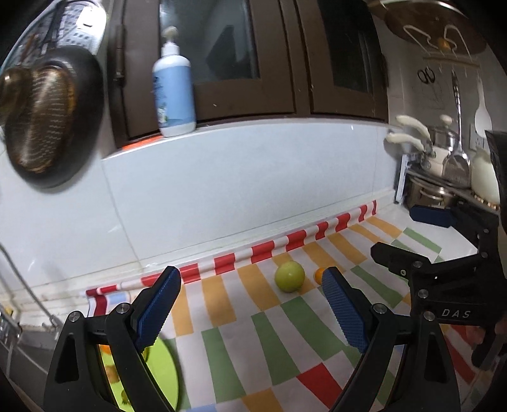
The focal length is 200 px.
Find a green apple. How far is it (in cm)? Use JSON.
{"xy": [289, 276], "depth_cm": 28.4}
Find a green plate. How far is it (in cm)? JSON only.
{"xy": [161, 363], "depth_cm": 17.4}
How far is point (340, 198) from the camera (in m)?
0.425
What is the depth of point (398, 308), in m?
0.215
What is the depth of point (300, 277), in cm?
28.6
